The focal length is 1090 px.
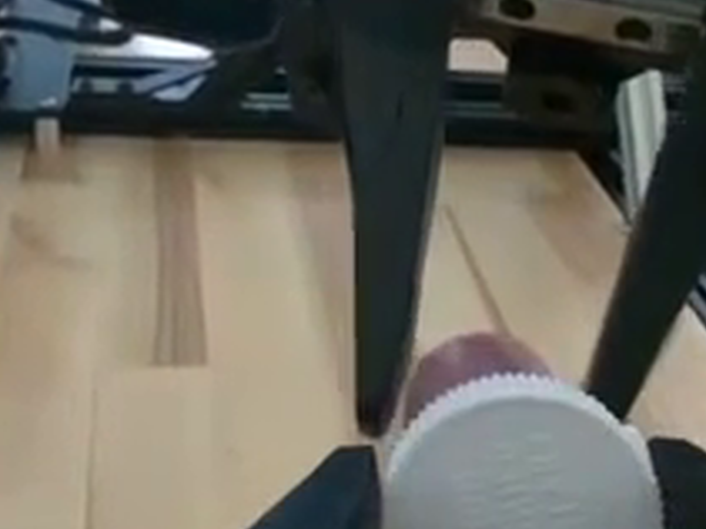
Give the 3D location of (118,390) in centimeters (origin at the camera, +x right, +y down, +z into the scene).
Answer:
(-9.1, 4.9, 42.5)

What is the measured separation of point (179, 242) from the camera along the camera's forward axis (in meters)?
0.525

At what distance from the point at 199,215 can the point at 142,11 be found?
0.341m

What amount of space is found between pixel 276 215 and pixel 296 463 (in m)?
0.188

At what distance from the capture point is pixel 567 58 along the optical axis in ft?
0.633

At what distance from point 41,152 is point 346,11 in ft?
1.499

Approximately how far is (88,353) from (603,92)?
296 millimetres

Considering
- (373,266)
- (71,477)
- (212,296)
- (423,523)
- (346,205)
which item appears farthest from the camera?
(346,205)

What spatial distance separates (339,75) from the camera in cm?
17.9

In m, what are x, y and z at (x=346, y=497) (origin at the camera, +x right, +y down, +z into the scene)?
(0.000, 0.020, 0.091)

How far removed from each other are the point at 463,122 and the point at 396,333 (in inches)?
20.04

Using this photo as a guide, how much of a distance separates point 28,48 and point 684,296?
0.556 meters

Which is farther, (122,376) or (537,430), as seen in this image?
(122,376)

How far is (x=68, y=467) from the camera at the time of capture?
1.262ft

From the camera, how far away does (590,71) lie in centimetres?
19.5

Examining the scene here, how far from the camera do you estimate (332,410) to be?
0.426 meters

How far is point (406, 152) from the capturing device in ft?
0.534

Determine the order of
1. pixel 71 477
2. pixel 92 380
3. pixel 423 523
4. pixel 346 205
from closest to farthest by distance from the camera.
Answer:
pixel 423 523, pixel 71 477, pixel 92 380, pixel 346 205

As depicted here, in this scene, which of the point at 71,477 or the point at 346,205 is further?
the point at 346,205

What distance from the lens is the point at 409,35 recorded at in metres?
0.166

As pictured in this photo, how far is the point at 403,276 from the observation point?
0.157 m

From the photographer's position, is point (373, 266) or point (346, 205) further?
point (346, 205)

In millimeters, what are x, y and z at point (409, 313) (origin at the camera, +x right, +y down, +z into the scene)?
(8, 7, 156)
